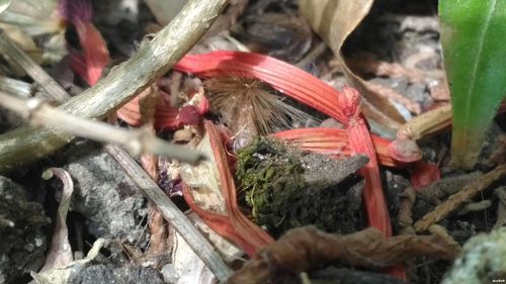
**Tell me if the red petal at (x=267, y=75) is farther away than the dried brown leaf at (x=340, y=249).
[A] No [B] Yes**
[B] Yes

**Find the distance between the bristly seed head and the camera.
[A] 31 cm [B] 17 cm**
[B] 17 cm

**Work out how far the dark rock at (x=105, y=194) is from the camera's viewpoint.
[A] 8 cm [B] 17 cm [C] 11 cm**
[B] 17 cm

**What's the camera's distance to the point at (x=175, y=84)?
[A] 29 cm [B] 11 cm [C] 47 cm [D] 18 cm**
[D] 18 cm

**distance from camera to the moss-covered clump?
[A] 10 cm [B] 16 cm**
[B] 16 cm

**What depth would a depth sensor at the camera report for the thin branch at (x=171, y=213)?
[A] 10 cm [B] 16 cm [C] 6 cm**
[B] 16 cm

